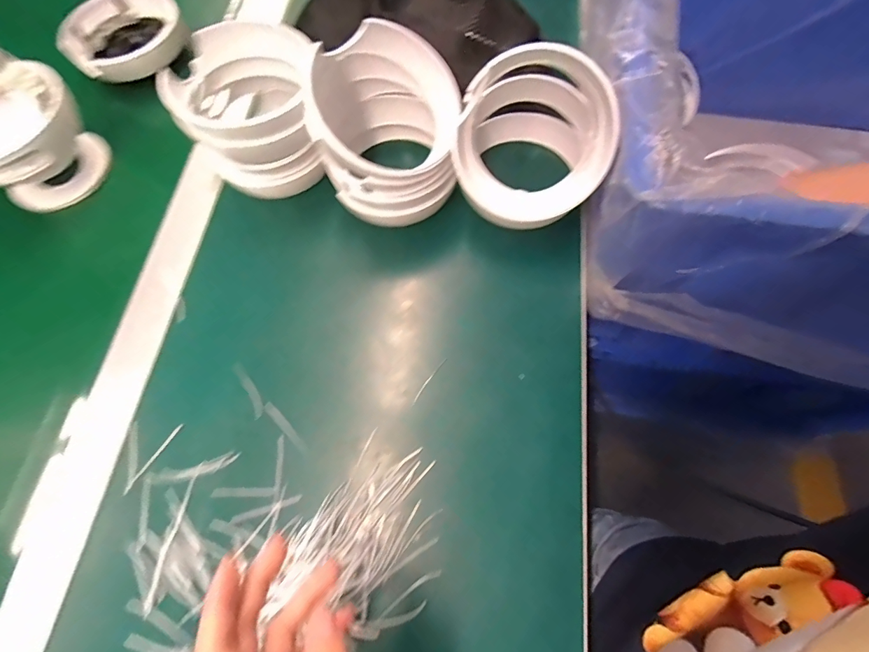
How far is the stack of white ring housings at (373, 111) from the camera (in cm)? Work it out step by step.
Opposite edges: (382, 19), (382, 226)
Actual size ≈ 17.5 cm
Apparent size = 226 − 19 = 207 px
Focal length ≈ 430 px
Depth = focal length × actual size / apparent size = 430 × 17.5 / 207 = 36.4 cm
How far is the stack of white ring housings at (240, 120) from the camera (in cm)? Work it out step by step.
Opposite edges: (250, 21), (250, 196)
Actual size ≈ 15.7 cm
Apparent size = 196 − 21 = 175 px
Depth = focal length × actual size / apparent size = 430 × 15.7 / 175 = 38.6 cm
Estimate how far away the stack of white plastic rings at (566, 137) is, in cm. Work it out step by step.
Opposite edges: (538, 41), (537, 228)
Actual size ≈ 15.1 cm
Apparent size = √((538 − 537)² + (228 − 41)²) = 187 px
Depth = focal length × actual size / apparent size = 430 × 15.1 / 187 = 34.7 cm
